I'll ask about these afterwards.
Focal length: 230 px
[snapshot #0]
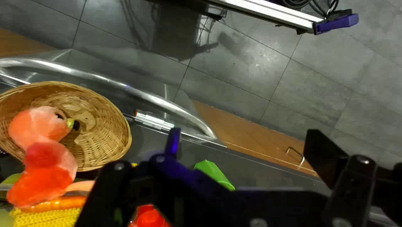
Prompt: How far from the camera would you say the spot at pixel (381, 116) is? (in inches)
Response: Approx. 66.4in.

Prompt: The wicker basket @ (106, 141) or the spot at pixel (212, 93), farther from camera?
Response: The spot at pixel (212, 93).

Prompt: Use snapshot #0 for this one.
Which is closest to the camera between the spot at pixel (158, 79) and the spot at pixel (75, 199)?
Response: The spot at pixel (75, 199).

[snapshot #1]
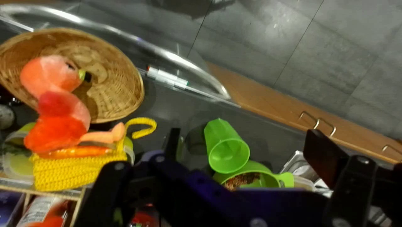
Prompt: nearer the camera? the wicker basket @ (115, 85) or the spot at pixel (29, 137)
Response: The spot at pixel (29, 137).

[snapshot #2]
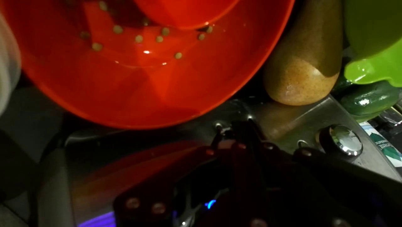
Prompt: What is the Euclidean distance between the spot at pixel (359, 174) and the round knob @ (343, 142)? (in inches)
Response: Approx. 4.1in.

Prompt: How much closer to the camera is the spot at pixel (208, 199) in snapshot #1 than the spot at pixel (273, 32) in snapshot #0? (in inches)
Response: 49.5in.

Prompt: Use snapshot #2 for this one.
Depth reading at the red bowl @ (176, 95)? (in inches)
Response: Approx. 6.4in.

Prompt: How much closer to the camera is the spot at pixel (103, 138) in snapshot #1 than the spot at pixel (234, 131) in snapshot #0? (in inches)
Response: 21.0in.

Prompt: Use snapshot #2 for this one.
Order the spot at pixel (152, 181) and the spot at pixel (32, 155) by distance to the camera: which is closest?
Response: The spot at pixel (152, 181).

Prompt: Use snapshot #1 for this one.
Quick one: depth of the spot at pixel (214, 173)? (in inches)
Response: Approx. 24.2in.

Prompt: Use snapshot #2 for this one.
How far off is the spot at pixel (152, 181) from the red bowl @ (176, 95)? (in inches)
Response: Approx. 3.0in.

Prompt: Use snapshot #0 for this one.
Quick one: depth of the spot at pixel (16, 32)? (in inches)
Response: Approx. 41.6in.

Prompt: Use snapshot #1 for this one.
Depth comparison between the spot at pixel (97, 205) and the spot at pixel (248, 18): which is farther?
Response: The spot at pixel (248, 18).

